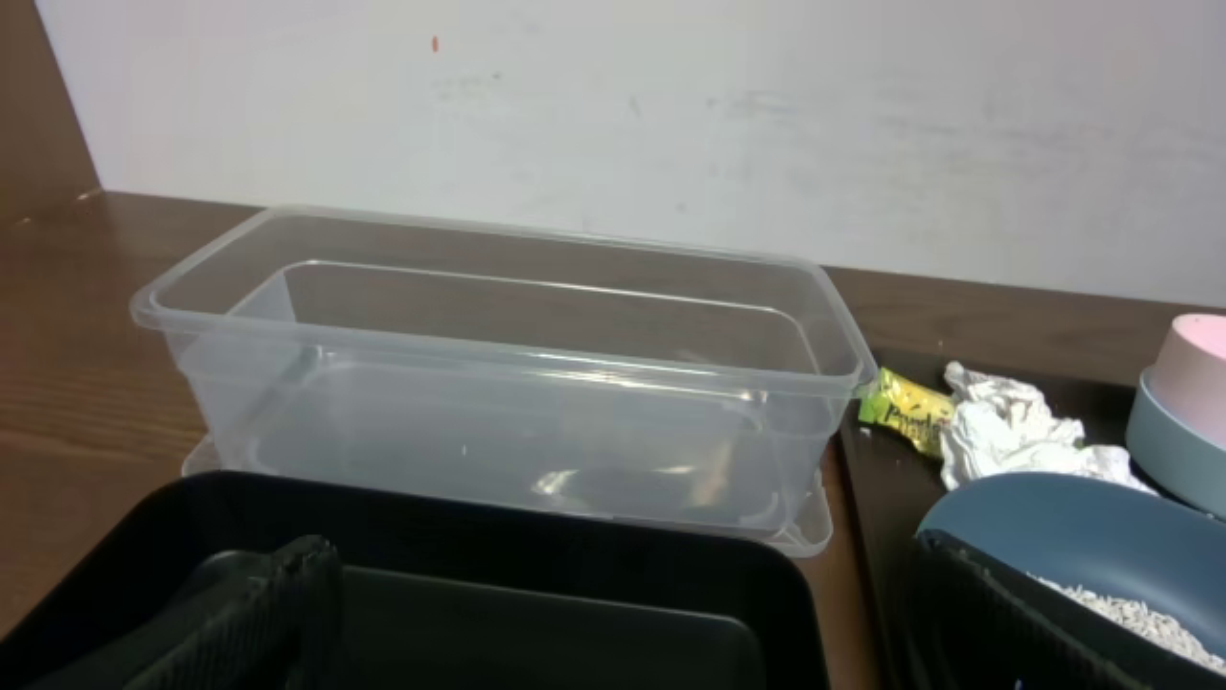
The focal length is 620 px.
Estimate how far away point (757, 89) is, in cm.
54.1
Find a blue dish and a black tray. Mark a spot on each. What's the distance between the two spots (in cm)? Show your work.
Blue dish: pixel (1075, 529), depth ≈ 29.5 cm
Black tray: pixel (529, 600), depth ≈ 26.9 cm
Gap across the image ≈ 25.9 cm
Depth gap = 29.5 − 26.9 = 2.6 cm
Straight-line distance = √(gap across the image² + depth gap²) = √(25.9² + 2.6²) = 26.0 cm
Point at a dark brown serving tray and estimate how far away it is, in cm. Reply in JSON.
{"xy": [895, 487], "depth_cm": 34.9}
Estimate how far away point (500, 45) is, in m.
0.535
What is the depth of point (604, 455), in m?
0.280
